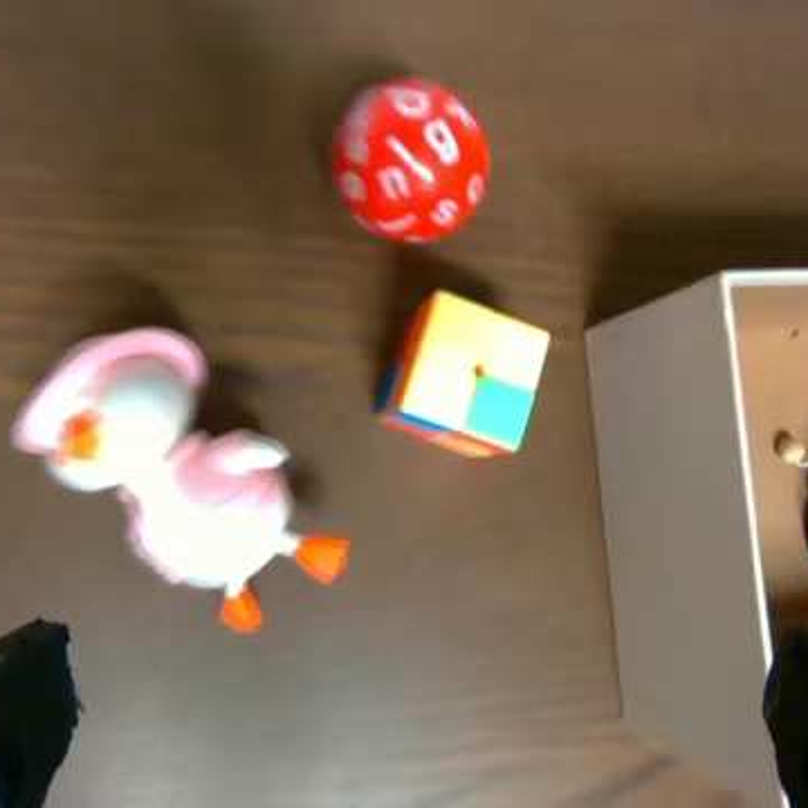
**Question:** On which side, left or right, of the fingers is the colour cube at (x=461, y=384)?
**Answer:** right

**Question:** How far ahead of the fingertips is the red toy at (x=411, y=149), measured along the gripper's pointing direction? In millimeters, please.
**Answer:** It's 210mm.

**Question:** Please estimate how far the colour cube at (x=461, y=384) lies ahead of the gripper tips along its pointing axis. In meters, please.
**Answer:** Approx. 0.180m.

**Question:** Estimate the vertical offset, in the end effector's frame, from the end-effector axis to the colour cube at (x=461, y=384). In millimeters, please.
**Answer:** Shift 42mm down.

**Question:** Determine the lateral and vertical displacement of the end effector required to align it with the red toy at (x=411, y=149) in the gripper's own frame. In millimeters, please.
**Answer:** It's 1mm right and 39mm up in the gripper's frame.

